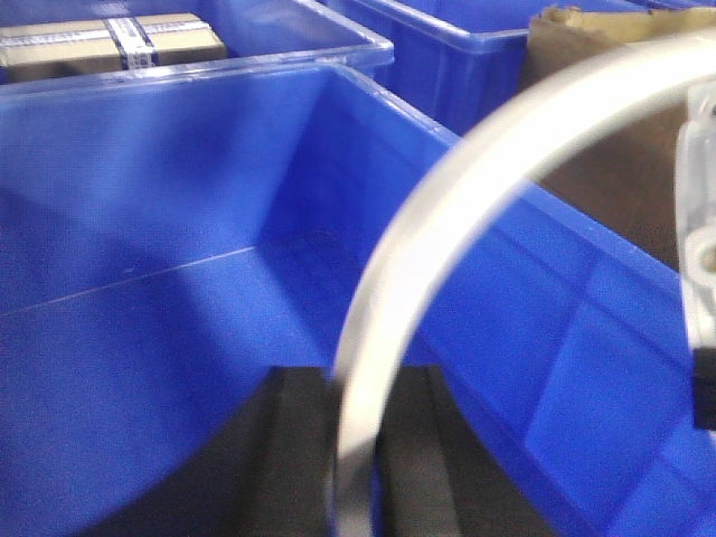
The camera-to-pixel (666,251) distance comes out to 45.1 cm.
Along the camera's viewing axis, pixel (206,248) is 46.6 cm out.
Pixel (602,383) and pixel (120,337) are 31.4 cm apart.
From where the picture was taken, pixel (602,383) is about 28.4 cm away.
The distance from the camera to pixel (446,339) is 39.2 cm.
